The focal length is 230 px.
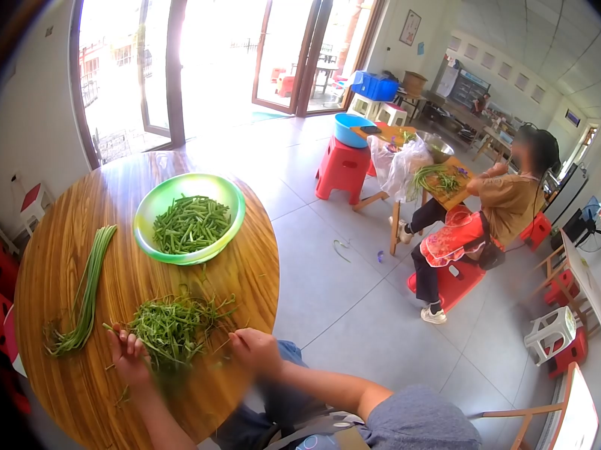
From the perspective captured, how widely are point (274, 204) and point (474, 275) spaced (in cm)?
148.5

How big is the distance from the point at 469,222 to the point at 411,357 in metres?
0.819

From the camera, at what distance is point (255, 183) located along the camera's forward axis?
2.063 metres

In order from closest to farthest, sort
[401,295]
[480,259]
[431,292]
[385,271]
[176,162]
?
[176,162], [480,259], [431,292], [401,295], [385,271]

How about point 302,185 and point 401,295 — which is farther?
point 302,185

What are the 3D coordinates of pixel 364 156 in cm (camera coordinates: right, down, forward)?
(46.8, -51.5, 162.4)

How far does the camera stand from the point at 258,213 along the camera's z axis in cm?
65.8

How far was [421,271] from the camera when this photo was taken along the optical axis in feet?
3.949

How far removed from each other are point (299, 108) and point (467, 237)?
258.6 cm

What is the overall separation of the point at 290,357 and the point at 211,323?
0.907ft

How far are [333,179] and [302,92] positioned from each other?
5.396ft

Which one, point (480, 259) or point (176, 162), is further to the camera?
point (480, 259)

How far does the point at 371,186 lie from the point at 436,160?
82.1cm

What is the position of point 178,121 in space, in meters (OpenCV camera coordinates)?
(-1.096, -0.908, 1.676)

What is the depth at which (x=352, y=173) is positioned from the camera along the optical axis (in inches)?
66.48

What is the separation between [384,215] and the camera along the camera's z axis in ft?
5.937

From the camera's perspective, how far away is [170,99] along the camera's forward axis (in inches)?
64.12

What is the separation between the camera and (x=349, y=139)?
1.509 meters

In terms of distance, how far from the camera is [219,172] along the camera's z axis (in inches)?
86.74

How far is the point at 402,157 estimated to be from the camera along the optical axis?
43.42 inches

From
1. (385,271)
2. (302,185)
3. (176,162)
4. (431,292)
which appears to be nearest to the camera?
(176,162)

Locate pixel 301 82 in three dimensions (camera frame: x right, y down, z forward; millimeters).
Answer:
(-23, -1787, 2495)
